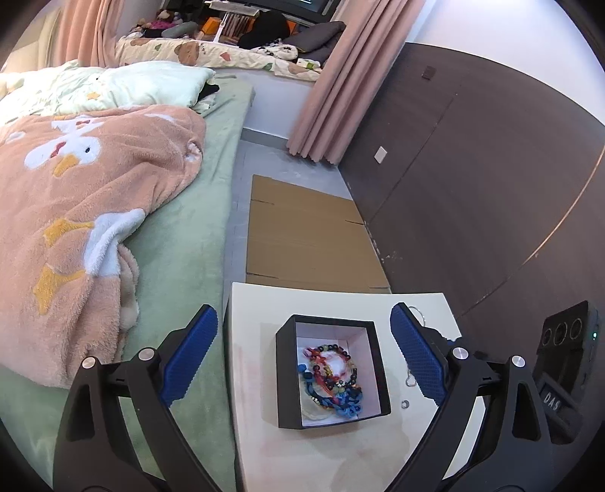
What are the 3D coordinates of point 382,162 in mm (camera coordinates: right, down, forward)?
(479, -490, 1302)

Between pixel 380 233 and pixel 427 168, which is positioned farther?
pixel 380 233

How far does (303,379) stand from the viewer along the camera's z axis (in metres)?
0.229

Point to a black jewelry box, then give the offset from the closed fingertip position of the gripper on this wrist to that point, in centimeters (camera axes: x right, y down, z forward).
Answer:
(287, 379), offset (-1.5, 9.8, 6.9)

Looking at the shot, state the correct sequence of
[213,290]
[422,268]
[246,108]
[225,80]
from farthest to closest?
[225,80], [422,268], [246,108], [213,290]

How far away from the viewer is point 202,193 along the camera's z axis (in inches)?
15.51

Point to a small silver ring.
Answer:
[405,404]

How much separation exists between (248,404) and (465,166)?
104.9 centimetres

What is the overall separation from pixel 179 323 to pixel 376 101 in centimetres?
174.1

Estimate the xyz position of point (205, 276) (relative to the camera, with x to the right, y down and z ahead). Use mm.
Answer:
(-130, 44, 288)

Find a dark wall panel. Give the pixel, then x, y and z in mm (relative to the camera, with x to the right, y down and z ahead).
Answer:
(492, 189), at (707, -199, 642)

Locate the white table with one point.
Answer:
(340,454)

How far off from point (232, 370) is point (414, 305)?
0.343 m

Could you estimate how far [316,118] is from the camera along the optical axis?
1389 millimetres

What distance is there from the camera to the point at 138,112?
0.397 metres

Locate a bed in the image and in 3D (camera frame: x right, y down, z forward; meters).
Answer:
(182,227), at (-0.185, -0.023, 0.321)

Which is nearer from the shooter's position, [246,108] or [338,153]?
[246,108]

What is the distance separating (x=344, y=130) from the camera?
4.938 ft

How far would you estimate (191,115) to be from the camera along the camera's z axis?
0.438 metres

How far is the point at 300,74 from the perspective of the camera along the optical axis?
1.264 meters

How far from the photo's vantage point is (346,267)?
107.5 cm

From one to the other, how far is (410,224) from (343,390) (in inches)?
38.12

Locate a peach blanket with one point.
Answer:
(76, 212)
